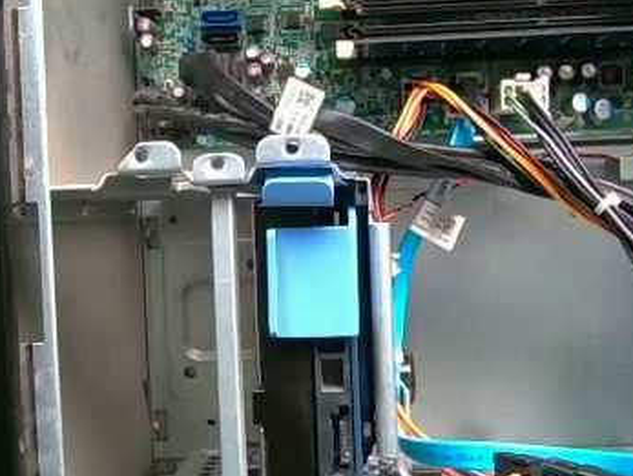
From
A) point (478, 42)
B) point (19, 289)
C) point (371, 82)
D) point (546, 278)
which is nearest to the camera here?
point (19, 289)

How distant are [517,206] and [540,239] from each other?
0.018 meters

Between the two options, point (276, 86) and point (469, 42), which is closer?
point (469, 42)

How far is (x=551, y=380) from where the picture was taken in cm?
32.8

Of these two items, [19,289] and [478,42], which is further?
[478,42]

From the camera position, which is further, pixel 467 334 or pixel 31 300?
pixel 467 334

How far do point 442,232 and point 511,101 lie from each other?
0.196 ft

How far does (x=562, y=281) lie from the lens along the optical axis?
0.326 metres

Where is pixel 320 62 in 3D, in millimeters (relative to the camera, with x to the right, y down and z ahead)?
(2, -75, 306)

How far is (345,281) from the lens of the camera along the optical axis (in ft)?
0.561

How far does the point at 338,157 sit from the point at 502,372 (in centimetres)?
14.1

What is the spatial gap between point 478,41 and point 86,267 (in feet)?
0.558

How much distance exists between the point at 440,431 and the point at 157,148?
0.216 meters

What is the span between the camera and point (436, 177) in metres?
0.261

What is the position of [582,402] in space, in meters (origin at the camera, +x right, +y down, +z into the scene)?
(0.120, 0.074, 0.328)

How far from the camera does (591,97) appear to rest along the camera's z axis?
0.301 meters

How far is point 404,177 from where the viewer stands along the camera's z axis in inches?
10.57

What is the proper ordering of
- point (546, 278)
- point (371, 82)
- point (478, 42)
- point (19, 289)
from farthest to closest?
point (546, 278), point (371, 82), point (478, 42), point (19, 289)

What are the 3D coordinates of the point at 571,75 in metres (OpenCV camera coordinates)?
(0.104, -0.066, 0.292)

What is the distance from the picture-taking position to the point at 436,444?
0.213 m

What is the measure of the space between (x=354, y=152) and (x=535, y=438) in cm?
16.9

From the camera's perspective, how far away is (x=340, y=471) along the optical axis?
0.177 m

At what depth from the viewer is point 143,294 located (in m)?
0.322
